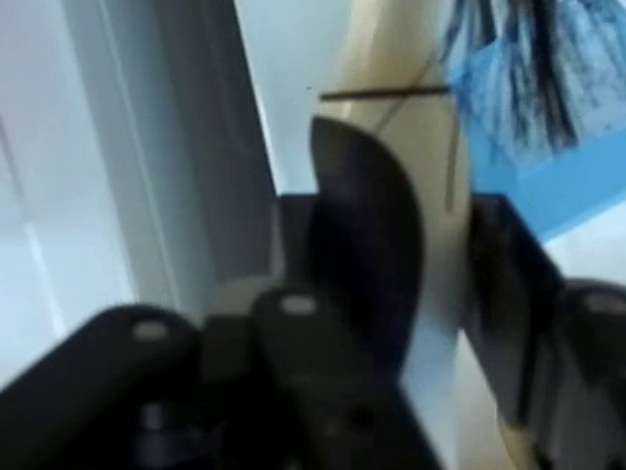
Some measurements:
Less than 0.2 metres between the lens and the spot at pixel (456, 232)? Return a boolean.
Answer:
True
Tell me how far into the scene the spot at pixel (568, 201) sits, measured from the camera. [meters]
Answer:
0.328
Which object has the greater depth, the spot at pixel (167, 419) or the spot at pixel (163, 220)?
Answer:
spot at pixel (163, 220)
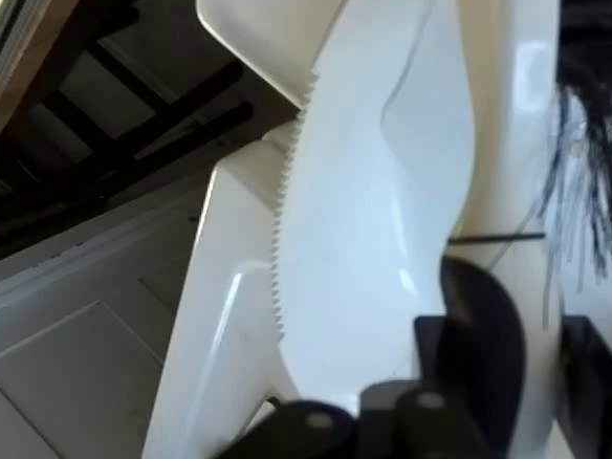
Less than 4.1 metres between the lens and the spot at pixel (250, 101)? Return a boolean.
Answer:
True
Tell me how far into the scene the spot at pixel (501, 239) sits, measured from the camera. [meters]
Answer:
0.147
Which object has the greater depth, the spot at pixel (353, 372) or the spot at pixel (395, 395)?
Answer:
spot at pixel (353, 372)
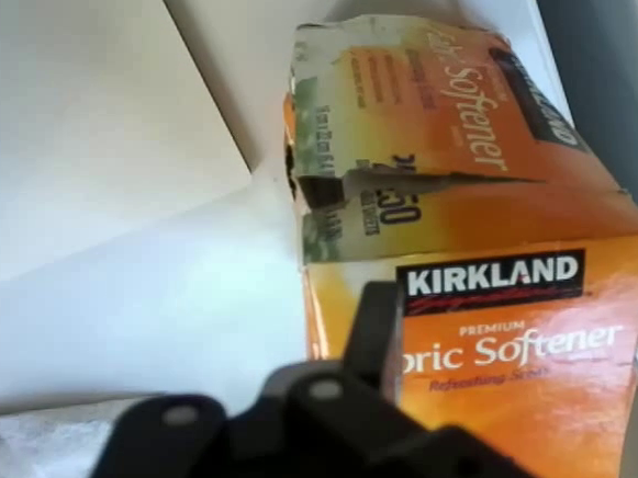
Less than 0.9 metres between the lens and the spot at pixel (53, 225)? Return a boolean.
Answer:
True
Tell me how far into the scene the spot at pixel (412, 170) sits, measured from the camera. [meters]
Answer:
0.240
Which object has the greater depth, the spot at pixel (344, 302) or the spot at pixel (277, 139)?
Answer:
spot at pixel (277, 139)
